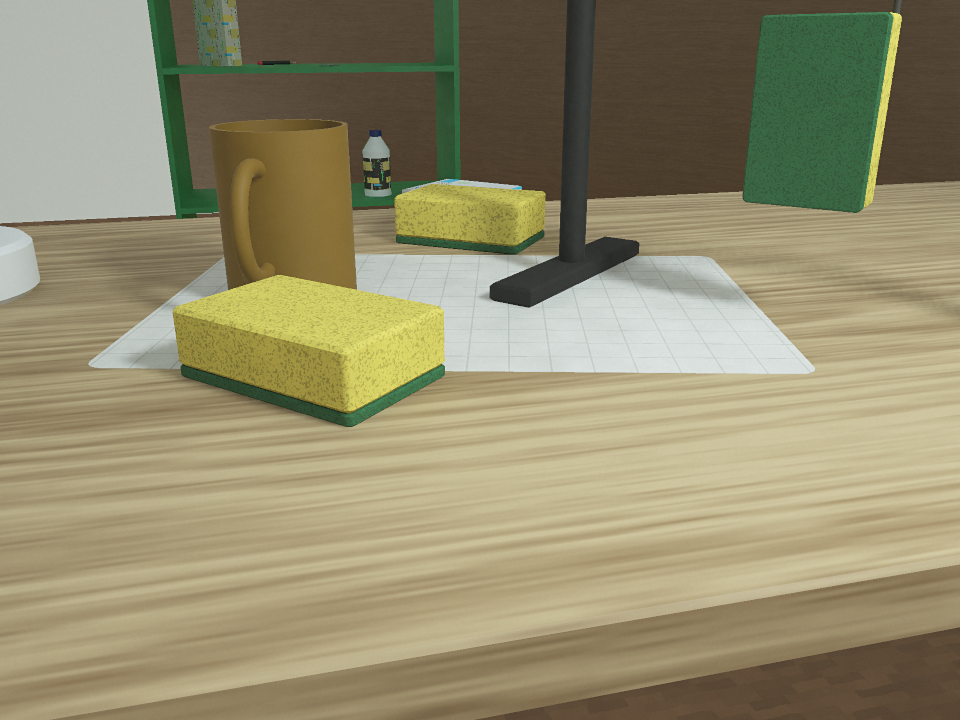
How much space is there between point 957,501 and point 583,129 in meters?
0.326

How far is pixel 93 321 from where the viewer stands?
48.8 cm

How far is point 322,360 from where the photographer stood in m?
0.348

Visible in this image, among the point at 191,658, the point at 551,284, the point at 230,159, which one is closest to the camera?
the point at 191,658

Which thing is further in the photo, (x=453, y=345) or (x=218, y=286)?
(x=218, y=286)

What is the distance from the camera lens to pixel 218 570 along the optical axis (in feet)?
0.850

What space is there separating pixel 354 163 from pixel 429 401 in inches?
179.01

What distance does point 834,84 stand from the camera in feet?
1.394

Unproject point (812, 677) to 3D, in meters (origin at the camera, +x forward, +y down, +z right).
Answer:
(1.310, 0.501, 0.525)

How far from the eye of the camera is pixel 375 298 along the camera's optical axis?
40.7 cm

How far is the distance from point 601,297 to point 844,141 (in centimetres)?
16.7

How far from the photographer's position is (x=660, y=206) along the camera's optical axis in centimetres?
81.8

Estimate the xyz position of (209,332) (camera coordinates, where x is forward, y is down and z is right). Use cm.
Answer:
(38.4, -1.3, -12.5)

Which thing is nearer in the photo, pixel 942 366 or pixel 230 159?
pixel 942 366

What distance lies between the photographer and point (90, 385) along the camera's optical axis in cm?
39.8

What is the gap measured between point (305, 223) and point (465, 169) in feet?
12.964

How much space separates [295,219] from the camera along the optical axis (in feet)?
1.591

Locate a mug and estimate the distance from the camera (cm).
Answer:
(285,200), 47.9 cm
